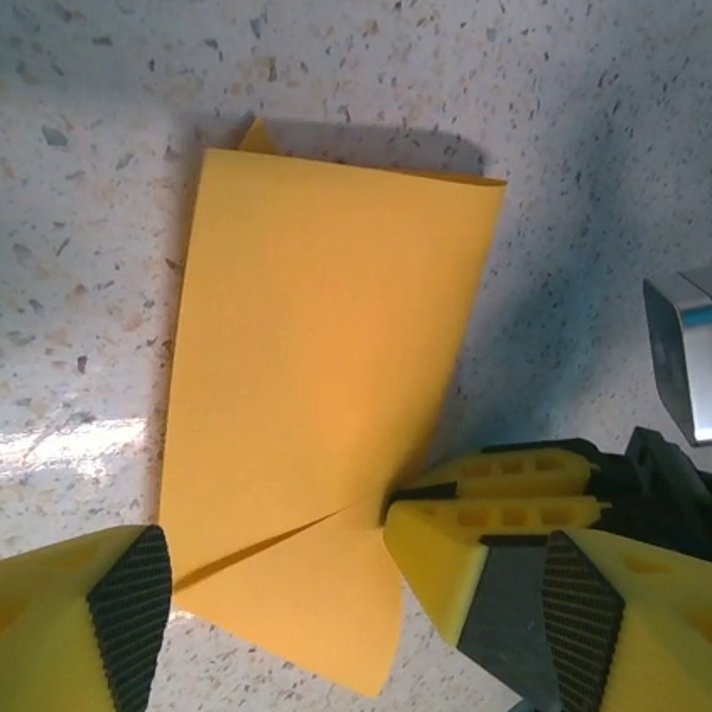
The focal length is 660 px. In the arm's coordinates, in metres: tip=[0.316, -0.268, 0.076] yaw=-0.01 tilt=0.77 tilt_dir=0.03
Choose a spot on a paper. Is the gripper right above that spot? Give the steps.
Paper: at (333, 275)
Spot straight below the gripper: (140, 387)
Gap right in the image ~ 0.049 m
Gap up in the image ~ 0.012 m
Image right, in the arm's axes = (cos(yaw), sin(yaw)) = (cos(-0.01), sin(-0.01)) = (1.000, -0.010)
Image up, in the arm's axes = (-sin(yaw), cos(yaw)) = (0.010, 1.000)
Move = gap right * image right + gap up * image up = 0.049 * (1.000, -0.010) + 0.012 * (0.010, 1.000) = (0.049, 0.012) m
New position = tip + move = (0.316, -0.268) + (0.049, 0.012) = (0.365, -0.256) m
Length of the move = sqrt(0.049**2 + 0.012**2) = 0.050 m
Lined up (within 0.02 m)? 0.050 >= 0.02, so no
